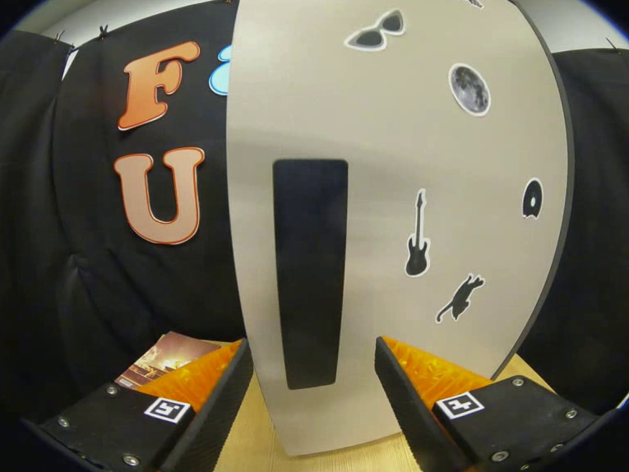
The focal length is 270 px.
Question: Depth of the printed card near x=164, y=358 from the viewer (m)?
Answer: Approx. 0.497 m

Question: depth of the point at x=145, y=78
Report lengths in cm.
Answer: Approx. 57.1 cm

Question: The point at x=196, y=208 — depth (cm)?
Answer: Approx. 67.3 cm

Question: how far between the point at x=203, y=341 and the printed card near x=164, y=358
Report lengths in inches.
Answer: Approx. 4.8 in

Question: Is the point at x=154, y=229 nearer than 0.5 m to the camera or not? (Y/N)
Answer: N

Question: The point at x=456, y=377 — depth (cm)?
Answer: Approx. 9.3 cm

